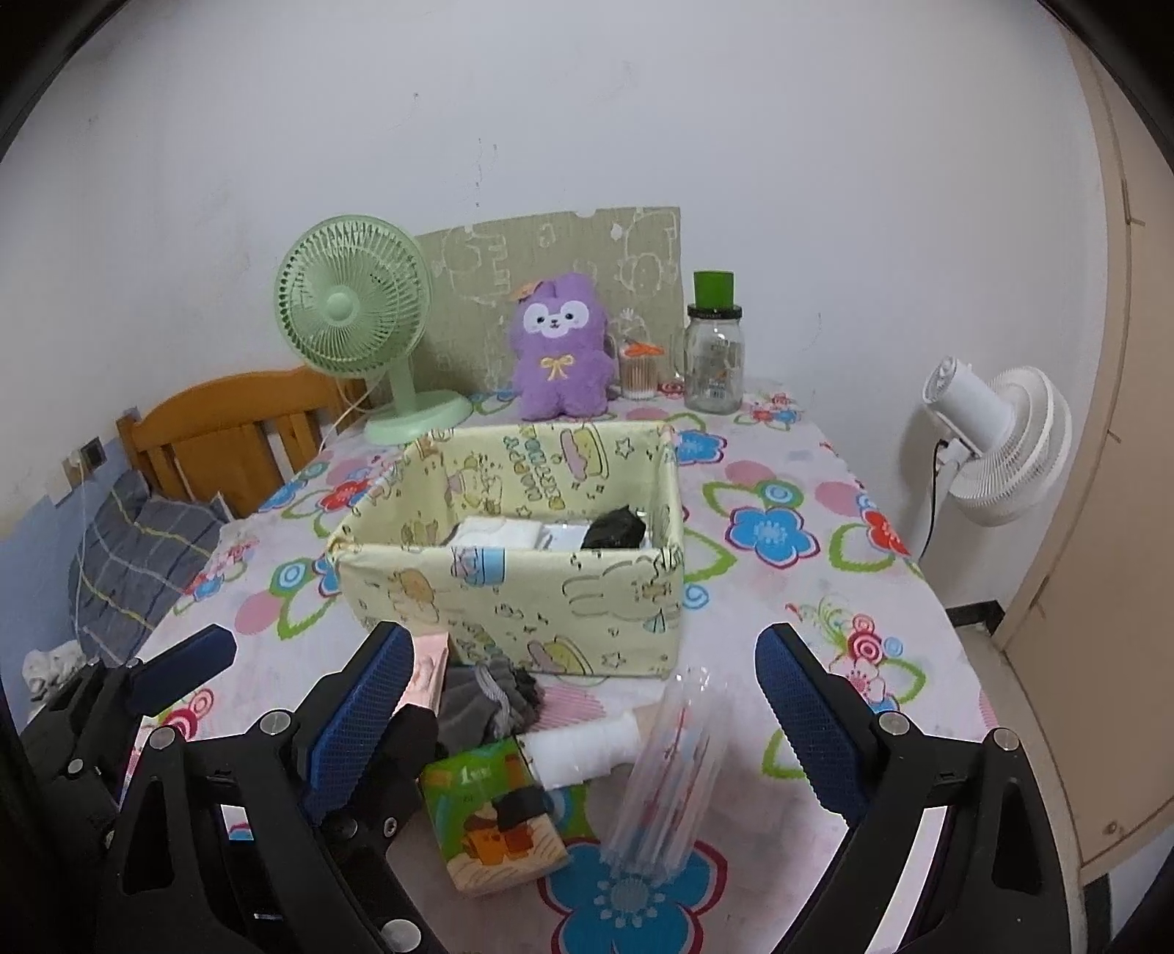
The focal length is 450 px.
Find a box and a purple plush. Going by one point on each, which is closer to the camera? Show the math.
Box: pixel (585, 610), depth ~ 21.8 cm
Purple plush: pixel (564, 369), depth ~ 56.7 cm
Compare the depths: 21.8 < 56.7
Answer: box
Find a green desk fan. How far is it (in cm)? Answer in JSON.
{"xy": [352, 293], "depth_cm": 43.6}
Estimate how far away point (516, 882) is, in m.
0.144
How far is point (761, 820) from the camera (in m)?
0.167
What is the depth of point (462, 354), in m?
0.700
